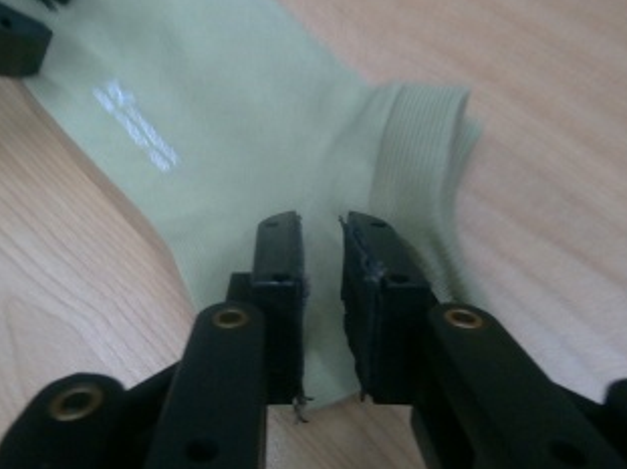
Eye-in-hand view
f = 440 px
sensor-to-spot at 498,143 distance: 5.6 inches
ribbed cuff in frame: yes
